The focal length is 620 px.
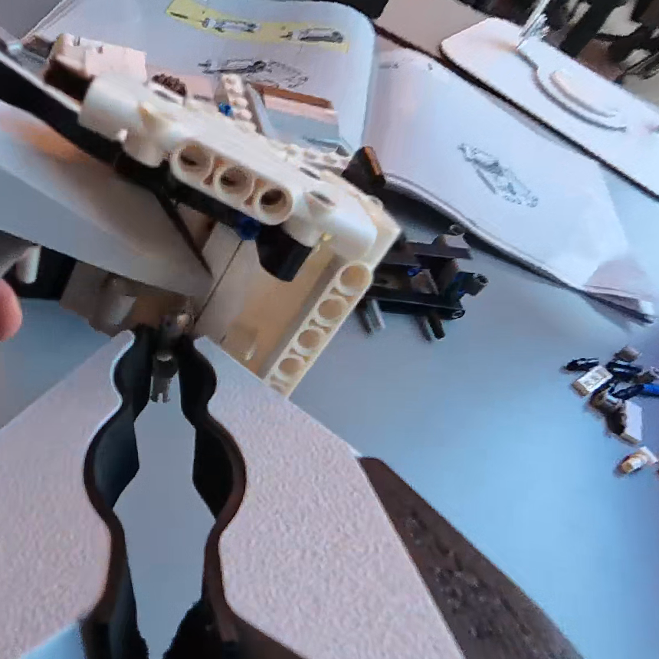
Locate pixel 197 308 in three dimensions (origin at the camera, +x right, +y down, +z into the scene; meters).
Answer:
(-0.033, -0.004, 0.145)

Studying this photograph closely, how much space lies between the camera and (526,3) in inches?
139.57

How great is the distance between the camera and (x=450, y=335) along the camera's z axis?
12.45 inches

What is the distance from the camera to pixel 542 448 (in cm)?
29.1

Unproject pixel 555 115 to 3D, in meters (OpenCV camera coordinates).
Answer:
(0.160, -0.160, 0.568)

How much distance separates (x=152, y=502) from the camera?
0.600ft

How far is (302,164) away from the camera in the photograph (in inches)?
5.25

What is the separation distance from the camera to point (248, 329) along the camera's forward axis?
0.146m

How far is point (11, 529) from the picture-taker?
2.82 inches

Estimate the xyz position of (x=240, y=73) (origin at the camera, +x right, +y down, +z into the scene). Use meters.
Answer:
(-0.058, -0.145, 0.375)

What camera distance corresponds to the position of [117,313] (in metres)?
0.136

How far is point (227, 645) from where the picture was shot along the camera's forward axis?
6.6cm
